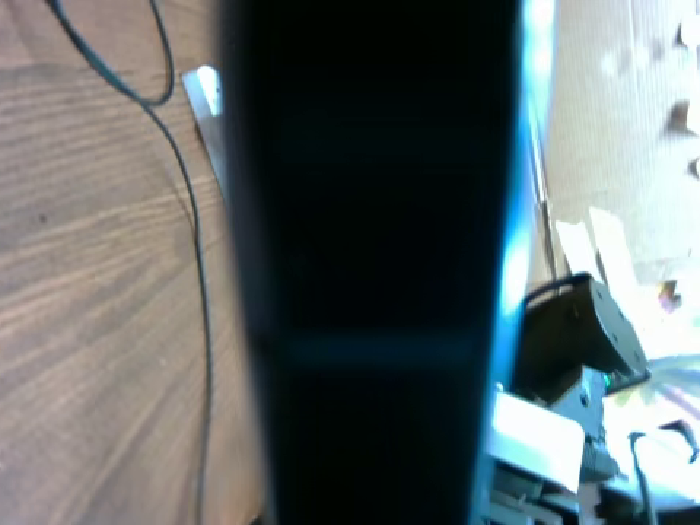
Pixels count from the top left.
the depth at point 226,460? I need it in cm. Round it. Around 8 centimeters.
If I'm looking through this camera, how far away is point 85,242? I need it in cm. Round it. About 38 centimeters.
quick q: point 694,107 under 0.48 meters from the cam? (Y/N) N
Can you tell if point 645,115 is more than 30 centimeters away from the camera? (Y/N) Y
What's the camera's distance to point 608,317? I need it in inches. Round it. I'd say 9 inches.
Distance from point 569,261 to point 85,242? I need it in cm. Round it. roughly 89 centimeters
